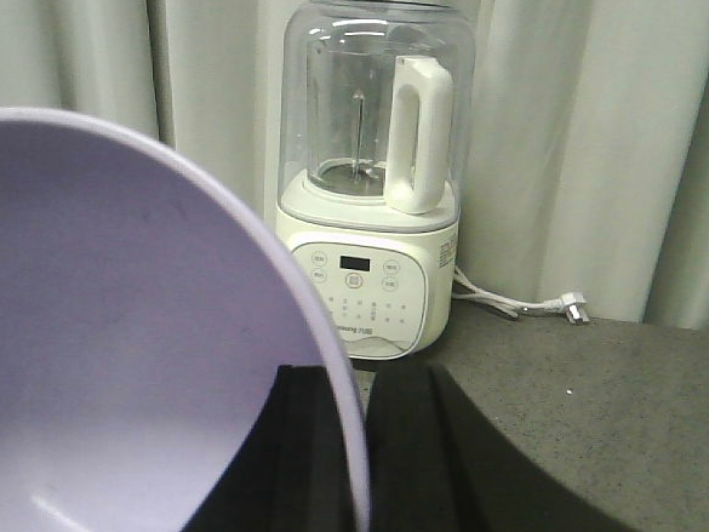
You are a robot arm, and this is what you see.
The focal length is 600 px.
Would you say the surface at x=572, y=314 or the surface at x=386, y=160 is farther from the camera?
The surface at x=572, y=314
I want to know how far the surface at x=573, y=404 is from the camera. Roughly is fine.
63 cm
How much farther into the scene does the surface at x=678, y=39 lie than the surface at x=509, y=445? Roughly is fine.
56 cm
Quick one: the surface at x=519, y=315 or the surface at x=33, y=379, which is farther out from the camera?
The surface at x=519, y=315
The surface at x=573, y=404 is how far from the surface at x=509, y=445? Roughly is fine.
59 cm
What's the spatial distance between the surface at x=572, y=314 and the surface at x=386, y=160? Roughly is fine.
32 cm
